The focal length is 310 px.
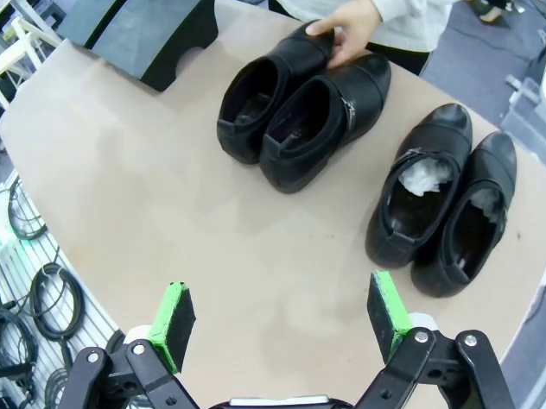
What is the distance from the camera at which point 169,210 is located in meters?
0.439

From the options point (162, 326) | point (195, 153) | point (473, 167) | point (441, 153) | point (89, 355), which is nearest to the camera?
point (89, 355)

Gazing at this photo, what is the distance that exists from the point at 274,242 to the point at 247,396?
0.203 m

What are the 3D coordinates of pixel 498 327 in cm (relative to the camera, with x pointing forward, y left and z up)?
(31.8, -30.1, -16.2)

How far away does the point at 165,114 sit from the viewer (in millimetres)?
498

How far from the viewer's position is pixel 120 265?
42.4 cm

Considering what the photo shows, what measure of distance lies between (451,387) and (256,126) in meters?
0.339

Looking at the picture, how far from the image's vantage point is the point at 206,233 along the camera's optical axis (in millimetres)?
419

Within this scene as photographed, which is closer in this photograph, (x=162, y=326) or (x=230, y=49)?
(x=162, y=326)

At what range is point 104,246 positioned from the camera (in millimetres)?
438

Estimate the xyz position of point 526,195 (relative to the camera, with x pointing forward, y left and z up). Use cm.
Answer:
(36.4, -38.4, 1.7)

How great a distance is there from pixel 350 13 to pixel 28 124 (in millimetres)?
731

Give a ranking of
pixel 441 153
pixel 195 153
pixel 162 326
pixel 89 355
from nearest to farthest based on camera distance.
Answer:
pixel 89 355 < pixel 162 326 < pixel 441 153 < pixel 195 153

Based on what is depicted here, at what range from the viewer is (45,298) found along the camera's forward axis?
58.2 centimetres

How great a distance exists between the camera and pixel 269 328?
36.8 cm

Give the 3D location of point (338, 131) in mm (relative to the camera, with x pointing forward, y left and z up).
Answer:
(363, -78, 88)

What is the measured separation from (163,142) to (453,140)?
0.428 m

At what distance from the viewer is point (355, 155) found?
0.423 m

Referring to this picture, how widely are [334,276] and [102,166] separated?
0.420 meters

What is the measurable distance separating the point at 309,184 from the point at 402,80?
0.238 m

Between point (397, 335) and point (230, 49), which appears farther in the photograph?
point (230, 49)

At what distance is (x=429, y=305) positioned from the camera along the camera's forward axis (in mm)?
346

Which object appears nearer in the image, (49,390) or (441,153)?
(441,153)
